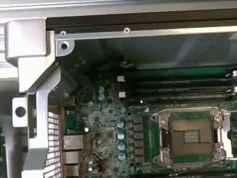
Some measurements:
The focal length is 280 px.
* **the empty CPU socket at <192, 137> vs the spot at pixel <210, 40> depth delta:** 9.9 cm
* **dist the green motherboard at <194, 162> to the empty CPU socket at <192, 137>:** 3.3 cm
* **camera depth of the green motherboard at <194, 162>:** 34.4 cm
* **estimated depth of the spot at pixel <207, 151>:** 34.5 cm
* **farther one between the spot at pixel <52, 100> and the spot at pixel <167, 62>:** the spot at pixel <167, 62>
* **farther of the spot at pixel <200, 148> and the spot at pixel <52, 48>:** the spot at pixel <200, 148>
* **the spot at pixel <79, 135> depth value:** 32.7 cm
